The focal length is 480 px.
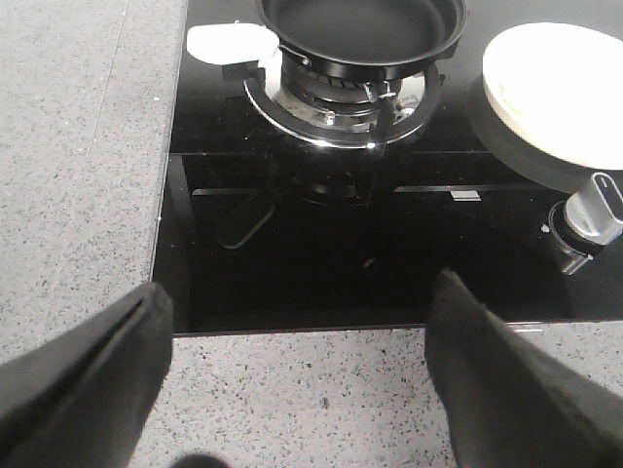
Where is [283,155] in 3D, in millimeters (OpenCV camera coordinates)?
(-23, -46, 387)

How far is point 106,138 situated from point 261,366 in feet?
0.742

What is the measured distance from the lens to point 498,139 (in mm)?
417

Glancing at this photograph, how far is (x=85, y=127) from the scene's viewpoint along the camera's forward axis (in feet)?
1.292

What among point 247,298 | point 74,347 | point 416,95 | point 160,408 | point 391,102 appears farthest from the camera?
point 416,95

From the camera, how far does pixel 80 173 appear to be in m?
0.366

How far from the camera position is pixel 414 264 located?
0.337 meters

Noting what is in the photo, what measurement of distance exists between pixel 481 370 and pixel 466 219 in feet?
0.949

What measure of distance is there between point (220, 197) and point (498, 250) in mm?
209

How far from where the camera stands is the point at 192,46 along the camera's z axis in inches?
11.10

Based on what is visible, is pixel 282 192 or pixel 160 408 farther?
pixel 282 192

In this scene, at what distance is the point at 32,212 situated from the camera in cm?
34.3

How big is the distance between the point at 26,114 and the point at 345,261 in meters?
0.290

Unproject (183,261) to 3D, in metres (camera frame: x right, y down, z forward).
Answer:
(-0.087, 0.033, 0.324)

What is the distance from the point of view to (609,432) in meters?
0.062

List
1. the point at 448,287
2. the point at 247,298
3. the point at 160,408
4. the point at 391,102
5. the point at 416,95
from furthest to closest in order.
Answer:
the point at 416,95 > the point at 391,102 > the point at 247,298 > the point at 160,408 > the point at 448,287

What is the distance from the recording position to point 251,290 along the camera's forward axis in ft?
1.036

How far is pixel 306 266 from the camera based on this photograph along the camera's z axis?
0.329 meters

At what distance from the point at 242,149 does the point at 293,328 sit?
0.156m

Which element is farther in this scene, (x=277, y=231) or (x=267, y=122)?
(x=267, y=122)

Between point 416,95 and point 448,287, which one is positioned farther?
point 416,95

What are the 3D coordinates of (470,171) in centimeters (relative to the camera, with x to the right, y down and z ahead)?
(13.0, -3.4, 39.3)

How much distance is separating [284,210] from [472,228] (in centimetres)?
14.1
